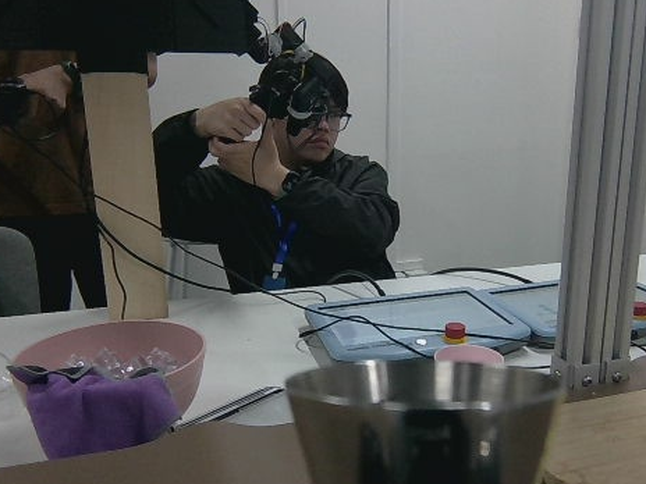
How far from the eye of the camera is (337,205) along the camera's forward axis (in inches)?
50.67

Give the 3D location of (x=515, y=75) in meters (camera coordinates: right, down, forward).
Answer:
(0.797, -0.688, 2.660)

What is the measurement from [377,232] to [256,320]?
38.5 centimetres

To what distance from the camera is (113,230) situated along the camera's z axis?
1046 millimetres

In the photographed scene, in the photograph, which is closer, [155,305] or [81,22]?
[81,22]

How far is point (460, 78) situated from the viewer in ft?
8.52

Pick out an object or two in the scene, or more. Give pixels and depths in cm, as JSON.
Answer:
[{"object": "cup", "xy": [423, 477], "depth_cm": 12.9}]

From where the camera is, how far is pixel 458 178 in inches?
105.76

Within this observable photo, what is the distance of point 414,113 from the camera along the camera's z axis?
258.0 centimetres

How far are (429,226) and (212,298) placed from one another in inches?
64.81

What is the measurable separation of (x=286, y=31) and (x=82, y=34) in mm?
330

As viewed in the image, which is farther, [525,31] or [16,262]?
[525,31]

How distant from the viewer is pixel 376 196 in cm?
139.8

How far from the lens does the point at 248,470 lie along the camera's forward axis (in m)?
0.46

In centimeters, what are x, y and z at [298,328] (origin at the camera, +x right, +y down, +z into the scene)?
(-3.9, 13.9, 103.6)

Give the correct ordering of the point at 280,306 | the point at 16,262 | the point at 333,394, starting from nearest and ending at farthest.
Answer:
the point at 333,394 < the point at 280,306 < the point at 16,262

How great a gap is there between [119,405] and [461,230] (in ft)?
7.48

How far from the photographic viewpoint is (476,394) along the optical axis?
0.551ft
